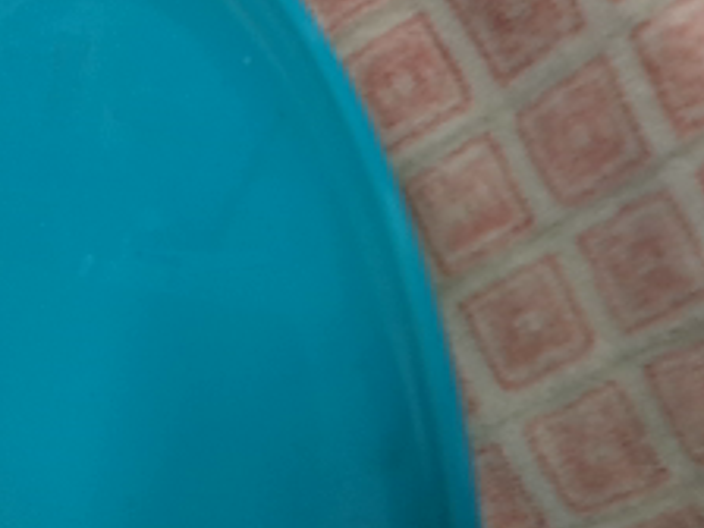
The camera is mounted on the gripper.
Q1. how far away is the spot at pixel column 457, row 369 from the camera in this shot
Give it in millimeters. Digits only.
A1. 160

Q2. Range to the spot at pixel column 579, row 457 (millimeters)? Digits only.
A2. 155

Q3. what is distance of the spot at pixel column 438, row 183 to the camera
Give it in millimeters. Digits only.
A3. 159

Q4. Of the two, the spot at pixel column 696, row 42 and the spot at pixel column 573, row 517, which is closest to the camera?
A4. spot at pixel column 696, row 42

